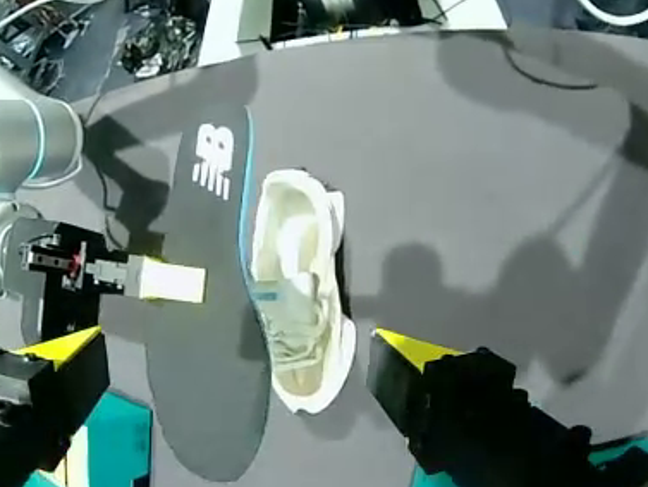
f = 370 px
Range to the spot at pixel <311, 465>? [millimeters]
421 millimeters.
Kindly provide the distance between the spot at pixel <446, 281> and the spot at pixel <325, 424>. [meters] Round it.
0.23 meters.
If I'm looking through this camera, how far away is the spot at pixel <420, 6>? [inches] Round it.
29 inches.
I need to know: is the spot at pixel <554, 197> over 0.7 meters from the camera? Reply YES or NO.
NO.
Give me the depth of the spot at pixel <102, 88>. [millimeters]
1709 millimeters.
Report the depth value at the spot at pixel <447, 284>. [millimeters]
431 millimeters.
